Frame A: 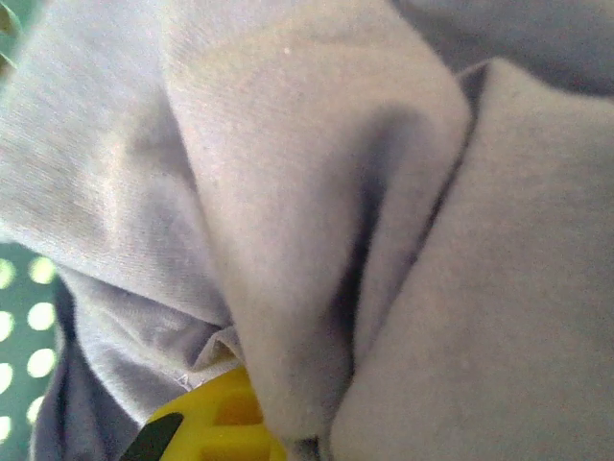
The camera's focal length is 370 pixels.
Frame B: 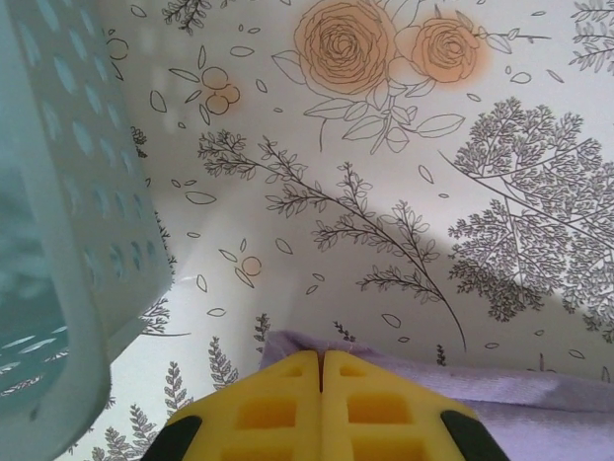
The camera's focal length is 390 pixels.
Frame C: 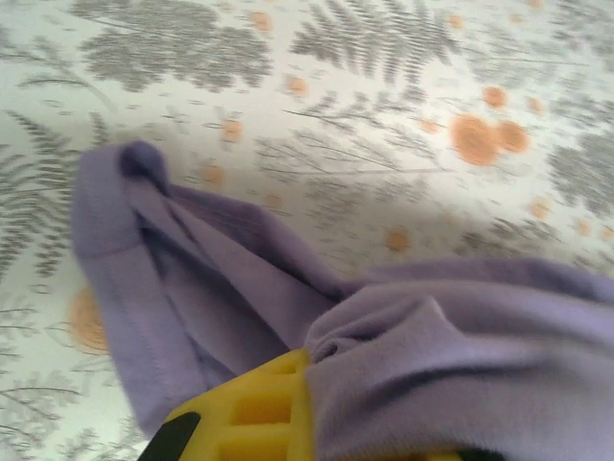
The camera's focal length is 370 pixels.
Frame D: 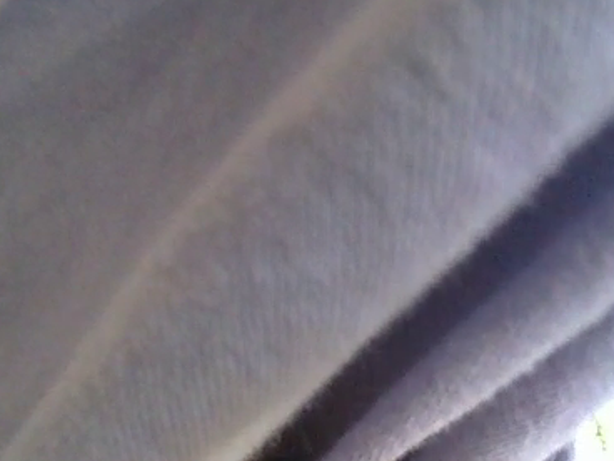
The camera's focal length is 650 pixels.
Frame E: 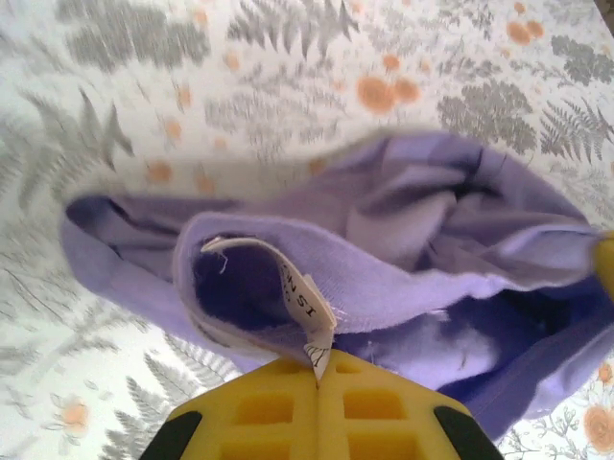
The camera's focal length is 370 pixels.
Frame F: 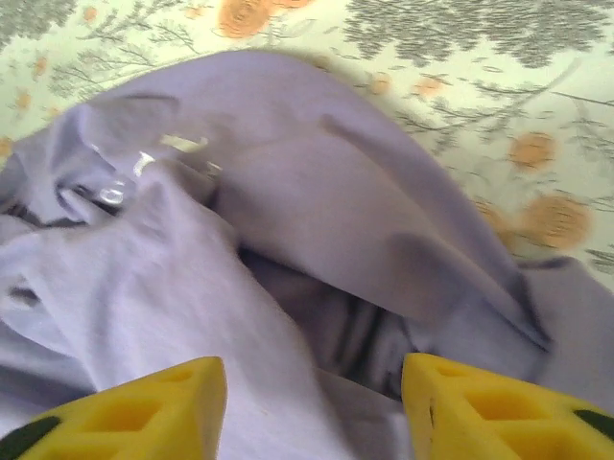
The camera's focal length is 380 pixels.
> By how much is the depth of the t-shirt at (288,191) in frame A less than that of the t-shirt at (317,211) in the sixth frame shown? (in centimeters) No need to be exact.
9 centimeters
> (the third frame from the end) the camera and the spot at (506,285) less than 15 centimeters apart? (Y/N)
Y
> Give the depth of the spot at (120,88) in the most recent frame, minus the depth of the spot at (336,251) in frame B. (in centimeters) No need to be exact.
12 centimeters
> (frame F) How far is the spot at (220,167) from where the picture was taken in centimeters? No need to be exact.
18 centimeters
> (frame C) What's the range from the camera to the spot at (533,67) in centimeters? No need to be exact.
36 centimeters
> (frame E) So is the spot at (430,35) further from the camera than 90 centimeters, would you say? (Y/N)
N
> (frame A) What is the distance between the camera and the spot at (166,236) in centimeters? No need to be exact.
11 centimeters
